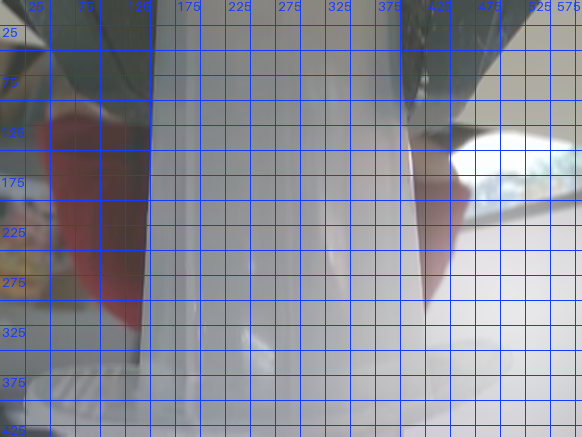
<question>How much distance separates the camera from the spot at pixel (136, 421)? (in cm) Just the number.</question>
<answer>7.4</answer>
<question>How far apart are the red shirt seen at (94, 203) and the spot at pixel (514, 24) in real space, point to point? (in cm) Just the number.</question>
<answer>87.1</answer>
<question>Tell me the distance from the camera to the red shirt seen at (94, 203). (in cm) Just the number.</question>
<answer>88.7</answer>
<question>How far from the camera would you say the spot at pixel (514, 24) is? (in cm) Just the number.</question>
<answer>6.5</answer>
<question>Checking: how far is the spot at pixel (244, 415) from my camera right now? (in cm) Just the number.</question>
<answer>7.1</answer>
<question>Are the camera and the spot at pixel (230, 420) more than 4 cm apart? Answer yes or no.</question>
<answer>yes</answer>
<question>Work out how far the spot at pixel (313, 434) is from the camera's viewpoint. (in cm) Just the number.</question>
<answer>7.1</answer>
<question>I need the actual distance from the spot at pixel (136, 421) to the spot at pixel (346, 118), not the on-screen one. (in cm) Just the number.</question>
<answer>4.2</answer>
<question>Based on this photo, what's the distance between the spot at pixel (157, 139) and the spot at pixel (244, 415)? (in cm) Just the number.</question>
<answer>3.4</answer>
